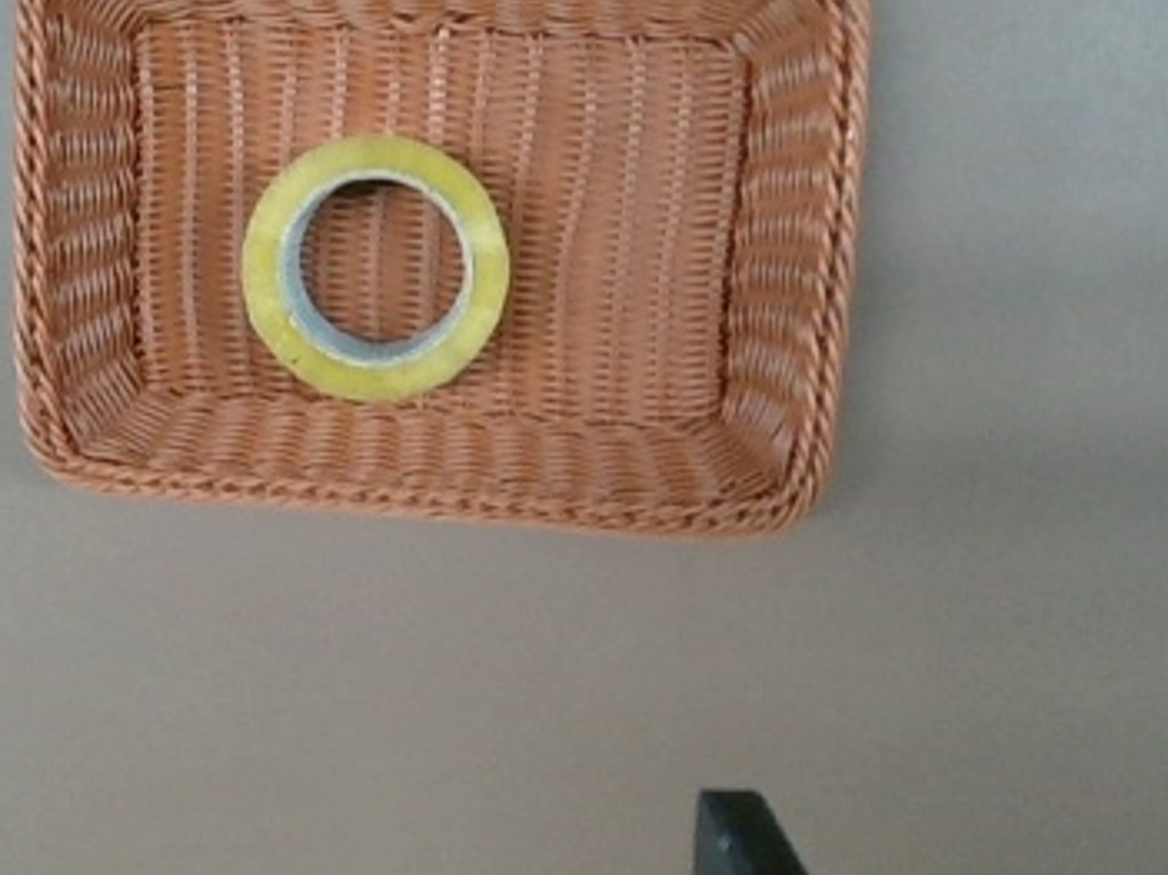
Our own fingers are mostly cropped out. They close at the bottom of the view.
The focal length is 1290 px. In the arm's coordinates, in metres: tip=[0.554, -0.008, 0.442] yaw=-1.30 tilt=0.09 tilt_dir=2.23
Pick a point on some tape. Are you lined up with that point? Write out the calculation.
Tape: pixel (347, 367)
Going straight down, the gripper lands at: (454, 392)
Error right in the picture ≈ -0.041 m
Error up in the picture ≈ 0.019 m
Picture right, in the arm's axes = (cos(yaw), sin(yaw)) = (cos(-1.30), sin(-1.30)) = (0.267, -0.964)
Picture up, in the arm's axes = (-sin(yaw), cos(yaw)) = (0.964, 0.267)
Move = error right × picture right + error up × picture up = -0.041 × (0.267, -0.964) + 0.019 × (0.964, 0.267) = (0.007, 0.045) m
New position = tip + move = (0.554, -0.008) + (0.007, 0.045) = (0.561, 0.037) m
Distance to move = √(0.007² + 0.045²) = 0.046 m
Lined up (within 0.02 m)? 0.046 ≥ 0.02, so no
